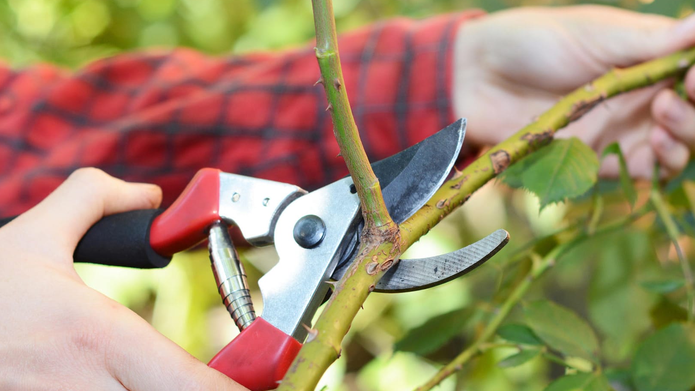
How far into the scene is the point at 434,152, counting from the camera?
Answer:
11.1 in
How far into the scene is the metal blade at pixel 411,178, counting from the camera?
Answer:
11.1 in
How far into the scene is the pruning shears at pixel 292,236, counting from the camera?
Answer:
11.7 in
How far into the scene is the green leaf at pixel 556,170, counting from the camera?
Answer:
11.8 in
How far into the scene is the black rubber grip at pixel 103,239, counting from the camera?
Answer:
12.1 in
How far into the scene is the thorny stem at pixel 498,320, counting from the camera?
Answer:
12.9 in
